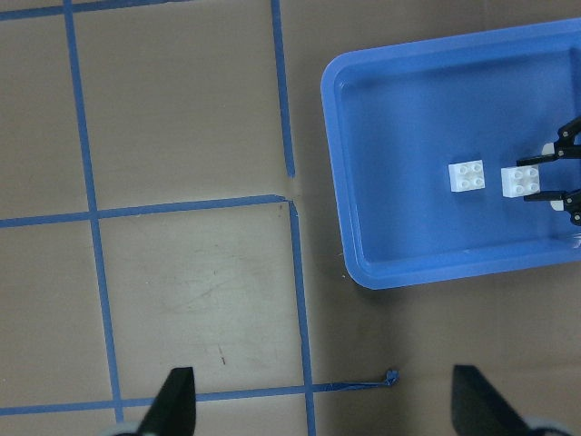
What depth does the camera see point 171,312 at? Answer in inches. 20.5 in
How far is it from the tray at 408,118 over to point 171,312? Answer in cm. 37.2 cm
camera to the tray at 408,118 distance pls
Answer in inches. 19.5 in
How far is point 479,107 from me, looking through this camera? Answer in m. 0.493 m
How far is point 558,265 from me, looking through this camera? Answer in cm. 51.0 cm
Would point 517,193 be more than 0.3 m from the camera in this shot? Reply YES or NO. YES
